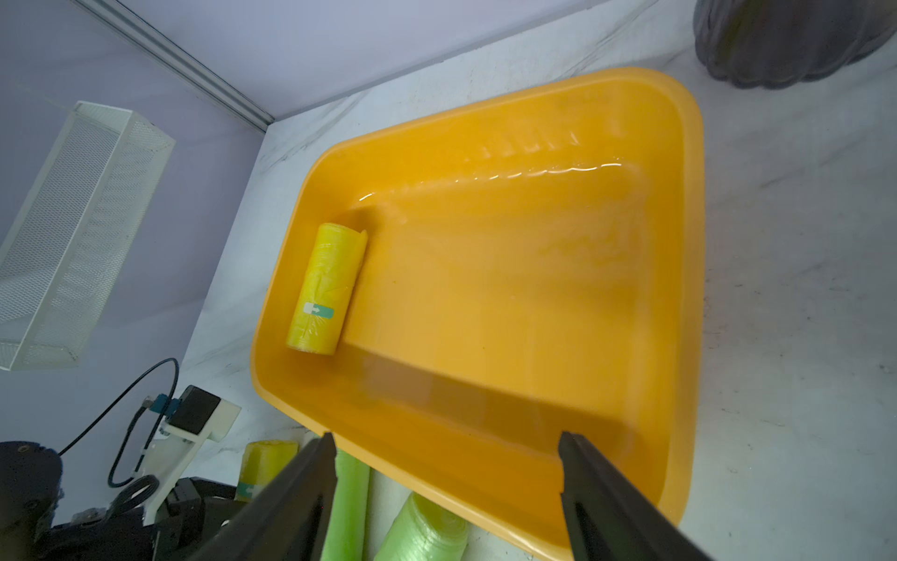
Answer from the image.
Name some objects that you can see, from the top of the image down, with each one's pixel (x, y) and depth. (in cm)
orange plastic tray: [531, 272]; 25.5 cm
green cylindrical roll: [423, 530]; 20.0 cm
green cylindrical roll: [345, 537]; 24.3 cm

